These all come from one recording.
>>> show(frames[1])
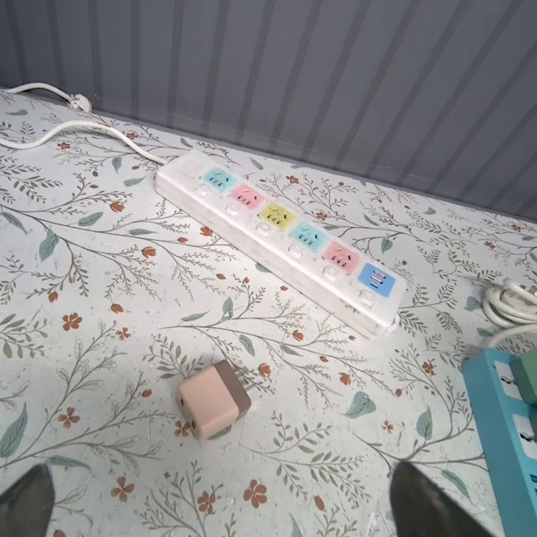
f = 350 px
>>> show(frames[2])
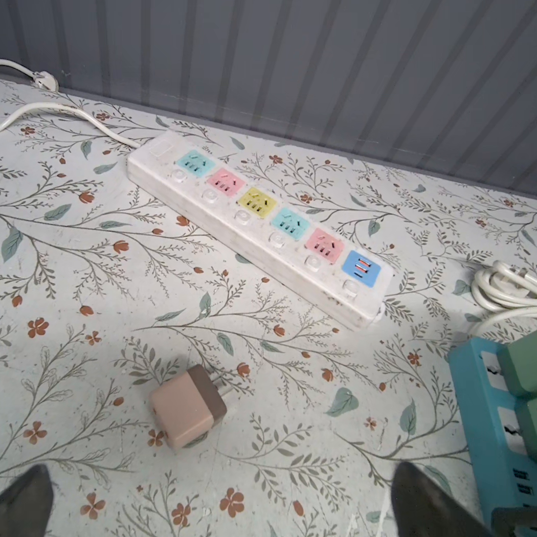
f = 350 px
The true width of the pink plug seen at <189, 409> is five centimetres.
